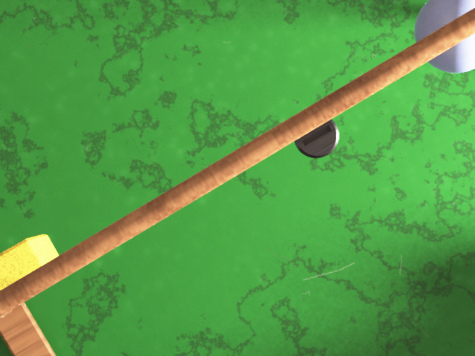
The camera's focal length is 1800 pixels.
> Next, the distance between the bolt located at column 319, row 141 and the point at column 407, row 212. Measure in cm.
32
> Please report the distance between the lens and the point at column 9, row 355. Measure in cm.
152
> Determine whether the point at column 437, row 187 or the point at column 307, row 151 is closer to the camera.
point at column 307, row 151
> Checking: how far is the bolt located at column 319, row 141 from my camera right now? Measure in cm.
122
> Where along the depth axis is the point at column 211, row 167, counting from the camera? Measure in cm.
118
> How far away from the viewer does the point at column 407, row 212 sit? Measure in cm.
152
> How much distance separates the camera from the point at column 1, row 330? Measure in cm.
151
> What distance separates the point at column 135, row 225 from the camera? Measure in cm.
118
